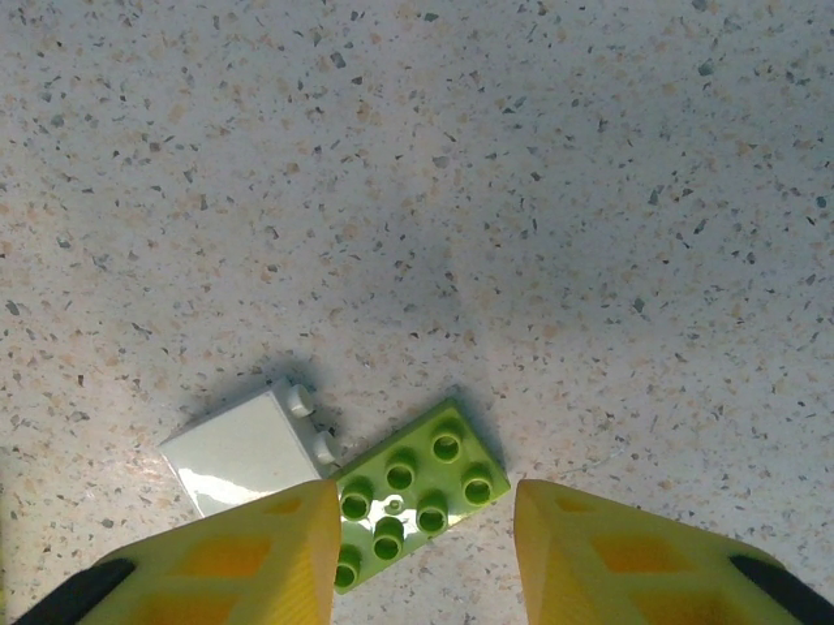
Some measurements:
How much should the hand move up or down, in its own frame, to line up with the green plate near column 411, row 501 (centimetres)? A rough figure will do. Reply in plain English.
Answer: The up/down move of the end effector in its own frame that lines it up with the green plate near column 411, row 501 is 4 cm down.
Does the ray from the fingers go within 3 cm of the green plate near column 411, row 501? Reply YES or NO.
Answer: NO
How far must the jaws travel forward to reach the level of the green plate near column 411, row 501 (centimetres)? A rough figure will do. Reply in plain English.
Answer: In the pointing direction, the distance still to close between the jaws and the green plate near column 411, row 501 is 4 cm.
